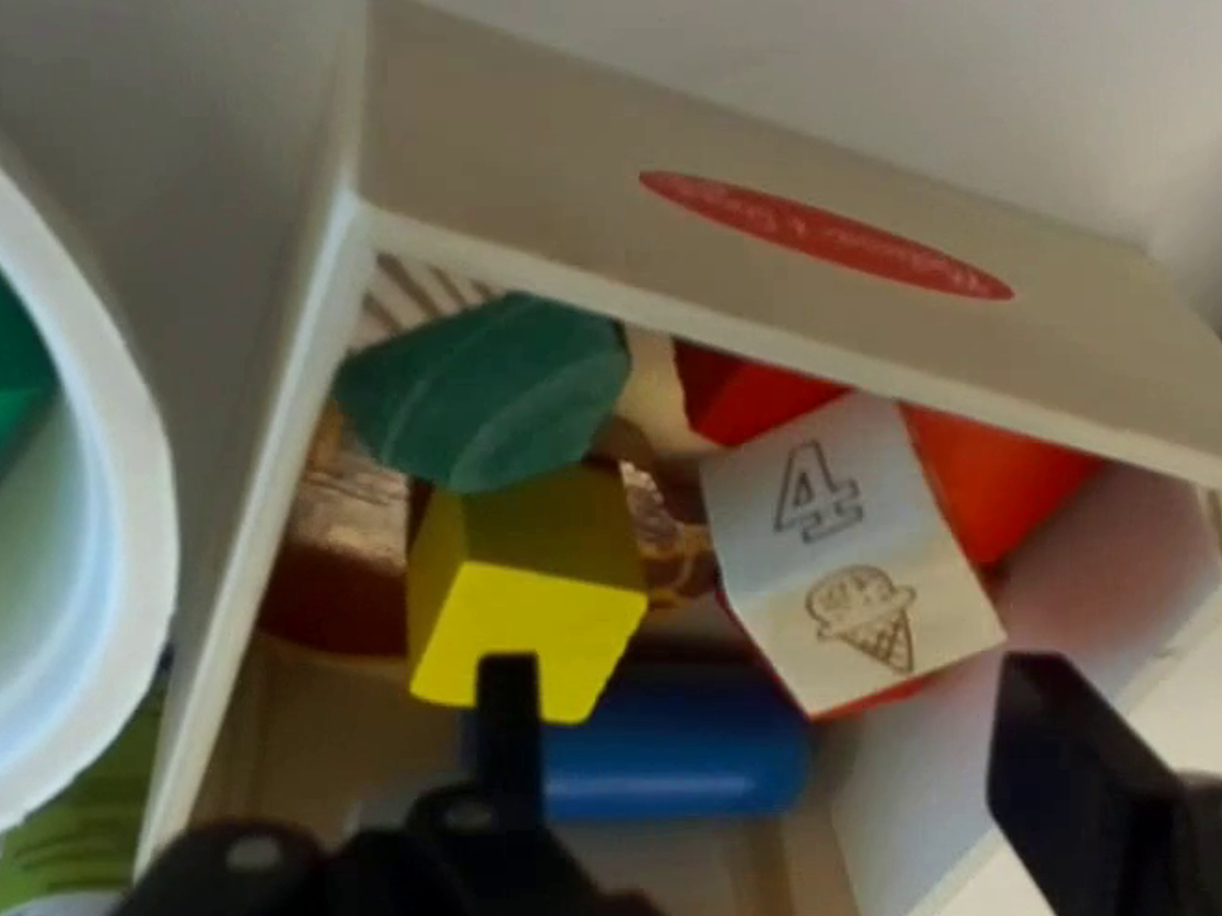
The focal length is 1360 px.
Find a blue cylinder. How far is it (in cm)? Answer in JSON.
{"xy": [685, 744], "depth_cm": 23.4}
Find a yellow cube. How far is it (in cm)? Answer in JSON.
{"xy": [525, 622], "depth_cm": 19.4}
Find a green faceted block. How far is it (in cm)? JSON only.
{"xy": [486, 395], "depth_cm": 17.0}
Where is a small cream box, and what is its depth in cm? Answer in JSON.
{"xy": [507, 151], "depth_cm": 15.4}
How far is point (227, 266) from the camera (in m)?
0.204
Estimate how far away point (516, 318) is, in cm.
16.5
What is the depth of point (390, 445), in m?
0.174
